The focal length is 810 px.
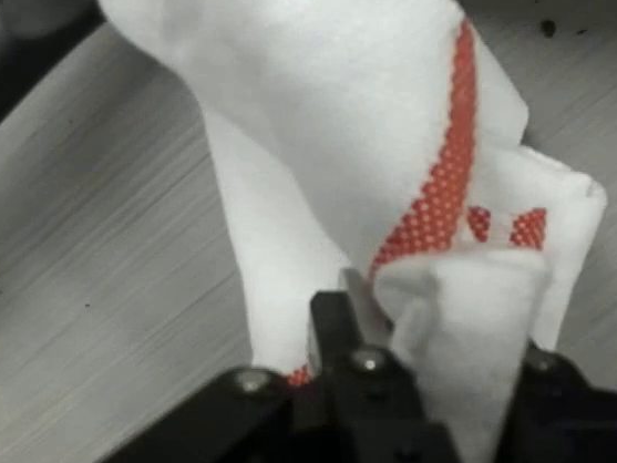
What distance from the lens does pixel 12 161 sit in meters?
0.281

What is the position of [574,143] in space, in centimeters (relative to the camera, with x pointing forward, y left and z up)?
(29.0, -9.2, 3.1)

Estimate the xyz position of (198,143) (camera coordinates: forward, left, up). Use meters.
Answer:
(0.282, 0.039, 0.031)

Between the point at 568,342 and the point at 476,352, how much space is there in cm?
19.6

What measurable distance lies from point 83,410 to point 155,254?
7.0 centimetres

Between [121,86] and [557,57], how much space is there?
5.85 inches

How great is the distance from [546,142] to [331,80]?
0.165 metres

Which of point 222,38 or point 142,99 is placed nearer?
point 222,38

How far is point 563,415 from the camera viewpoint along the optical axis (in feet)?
0.388

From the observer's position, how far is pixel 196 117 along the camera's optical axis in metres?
0.280

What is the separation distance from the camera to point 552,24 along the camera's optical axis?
279 mm

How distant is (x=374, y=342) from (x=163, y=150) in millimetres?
161

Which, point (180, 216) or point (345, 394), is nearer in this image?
point (345, 394)

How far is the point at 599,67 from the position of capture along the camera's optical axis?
284 millimetres

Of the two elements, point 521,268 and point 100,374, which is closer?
point 521,268

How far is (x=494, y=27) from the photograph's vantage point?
27.8 cm

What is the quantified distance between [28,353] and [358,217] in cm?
19.3

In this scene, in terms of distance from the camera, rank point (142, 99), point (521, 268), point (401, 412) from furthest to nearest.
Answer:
1. point (142, 99)
2. point (521, 268)
3. point (401, 412)

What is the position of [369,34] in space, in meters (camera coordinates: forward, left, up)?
(0.144, -0.011, 0.035)

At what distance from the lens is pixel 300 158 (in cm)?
15.5

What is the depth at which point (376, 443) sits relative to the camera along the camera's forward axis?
99 mm

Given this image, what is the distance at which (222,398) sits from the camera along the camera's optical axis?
117 mm

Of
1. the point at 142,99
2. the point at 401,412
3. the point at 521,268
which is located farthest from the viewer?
the point at 142,99
